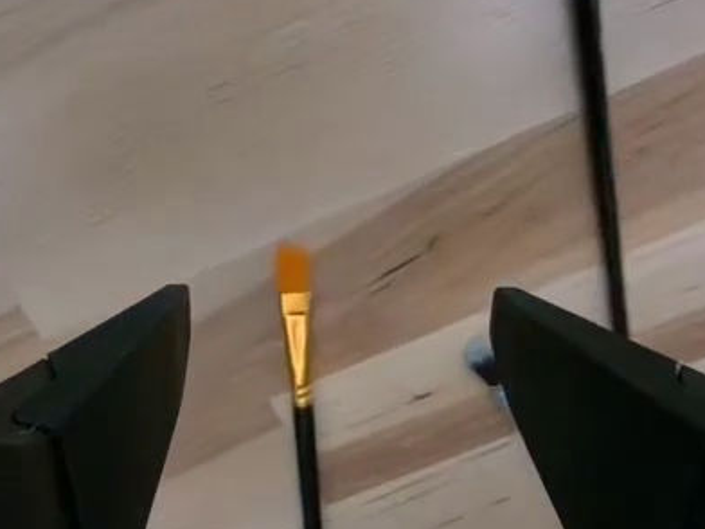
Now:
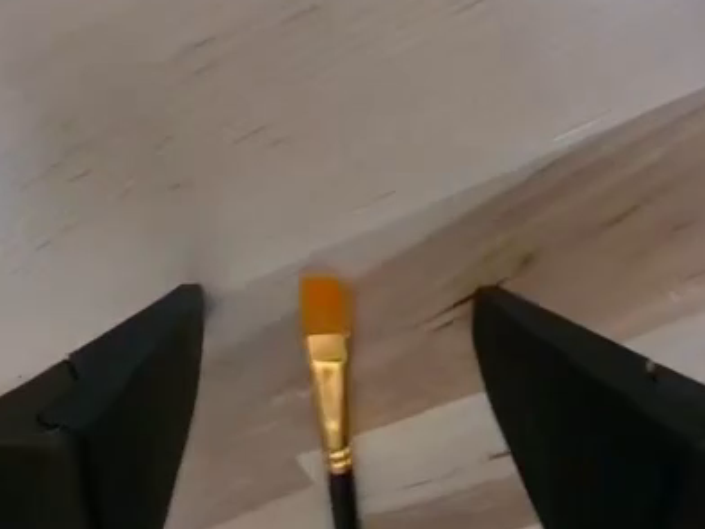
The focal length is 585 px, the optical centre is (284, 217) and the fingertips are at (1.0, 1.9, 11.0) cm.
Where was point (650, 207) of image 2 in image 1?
[511, 204]
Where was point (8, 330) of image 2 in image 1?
[59, 290]
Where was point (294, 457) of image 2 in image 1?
[268, 400]
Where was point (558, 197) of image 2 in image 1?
[452, 195]
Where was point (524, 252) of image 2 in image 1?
[432, 234]
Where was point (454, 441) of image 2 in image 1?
[388, 385]
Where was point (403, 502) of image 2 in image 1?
[351, 439]
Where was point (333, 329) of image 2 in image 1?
[300, 289]
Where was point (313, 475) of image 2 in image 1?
[282, 416]
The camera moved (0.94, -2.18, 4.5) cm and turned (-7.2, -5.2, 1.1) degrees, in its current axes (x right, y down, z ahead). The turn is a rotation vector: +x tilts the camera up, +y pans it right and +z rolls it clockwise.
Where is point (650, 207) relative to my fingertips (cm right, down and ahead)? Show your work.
Same point in image 1: (511, 204)
Lens distortion: small
Without the rotation = (511, 204) rotated by (7.2, 5.2, -1.1) degrees = (577, 123)
Shift in y = 123 - 207 = -84 px
Pixels from centre = 123 - 217 = -94 px
Depth = (focal length * move down - pixels from centre * move ahead) / shift = (585 * (-2.18) - (-94) * 4.5) / (-84) = (-1275.3 - (-423)) / (-84) = -852.3 / (-84) = 10.1 cm
Right of the camera = (x - centre x) * depth / focal length = (650 - 284) * 10.1 / 585 = 6.3 cm
Down from the camera = (y - centre y) * depth / focal length = (207 - 217) * 10.1 / 585 = -0.2 cm
From the fingertips = (right, down, depth) - fingertips = (6.3, -0.2, 10.1) - (1.0, 1.9, 11.0) = (5.3, -2.1, -0.9) cm
If I closed now, would that point be between the fingertips? no
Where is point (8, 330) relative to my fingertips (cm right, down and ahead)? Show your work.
Same point in image 1: (59, 290)
Lens distortion: small
Without the rotation = (59, 290) rotated by (7.2, 5.2, -1.1) degrees = (120, 219)
Shift in x = 120 - 8 = 112 px
Pixels from centre = 120 - 284 = -164 px
Depth = (focal length * move right - pixels from centre * move ahead) / shift = (585 * 0.94 - (-164) * 4.5) / 112 = (549.9 - (-738)) / 112 = 1287.9 / 112 = 11.5 cm
Right of the camera = (x - centre x) * depth / focal length = (8 - 284) * 11.5 / 585 = -5.4 cm
Down from the camera = (y - centre y) * depth / focal length = (330 - 217) * 11.5 / 585 = 2.2 cm
From the fingertips = (right, down, depth) - fingertips = (-5.4, 2.2, 11.5) - (1.0, 1.9, 11.0) = (-6.4, 0.3, 0.5) cm
If I closed now, would that point be between the fingertips? no
